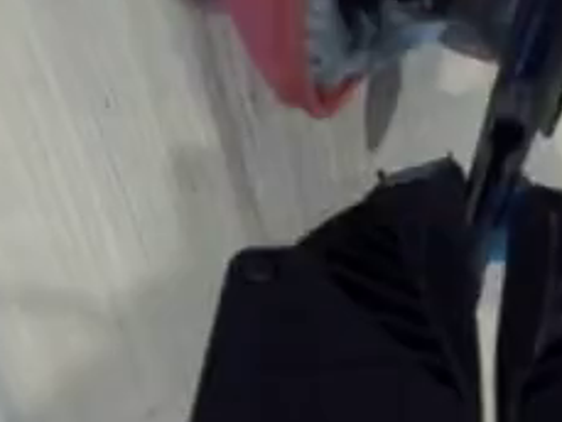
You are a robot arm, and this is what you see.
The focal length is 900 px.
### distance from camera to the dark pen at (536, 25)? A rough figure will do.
~174 mm.

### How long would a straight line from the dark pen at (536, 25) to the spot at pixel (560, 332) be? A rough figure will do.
~71 mm.

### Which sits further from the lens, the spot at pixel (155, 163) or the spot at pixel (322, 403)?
The spot at pixel (155, 163).

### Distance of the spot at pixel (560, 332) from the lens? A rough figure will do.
~132 mm.

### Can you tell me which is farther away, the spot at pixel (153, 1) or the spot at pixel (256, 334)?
The spot at pixel (153, 1).

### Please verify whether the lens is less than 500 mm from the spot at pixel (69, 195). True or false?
True.

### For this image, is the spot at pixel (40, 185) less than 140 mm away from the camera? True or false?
False.

